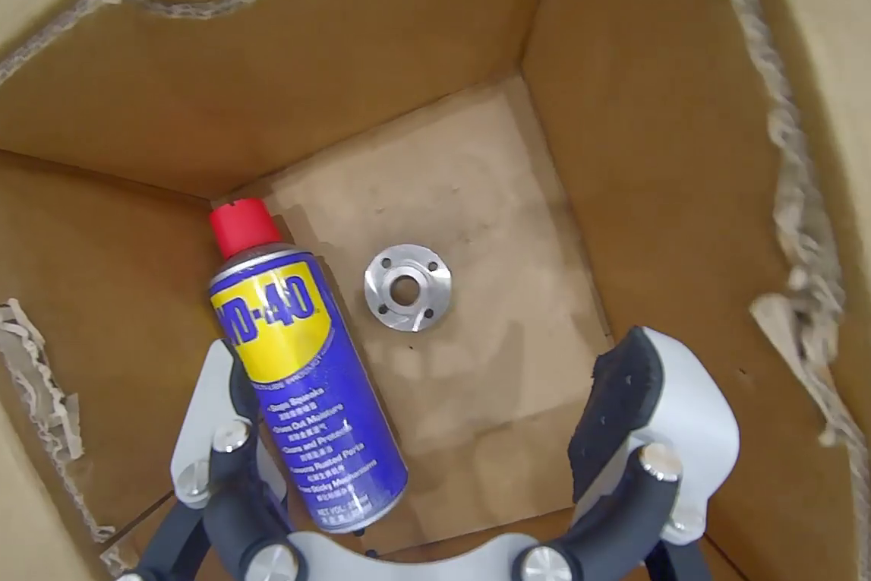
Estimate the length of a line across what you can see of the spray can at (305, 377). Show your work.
Physical size ~ 19.6 cm
Edge pixels: (232, 203), (368, 525)
Apparent size = sqrt((368 - 232)**2 + (525 - 203)**2) = 350 px
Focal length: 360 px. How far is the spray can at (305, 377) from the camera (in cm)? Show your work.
Depth = focal length * physical size / apparent size = 360 * 19.6 / 350 = 20.2 cm
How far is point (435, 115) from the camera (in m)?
0.223
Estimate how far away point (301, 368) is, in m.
0.193
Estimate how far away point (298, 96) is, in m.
0.166
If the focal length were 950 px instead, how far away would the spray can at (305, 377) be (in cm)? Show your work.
Depth = focal length * physical size / apparent size = 950 * 19.6 / 350 = 53.2 cm
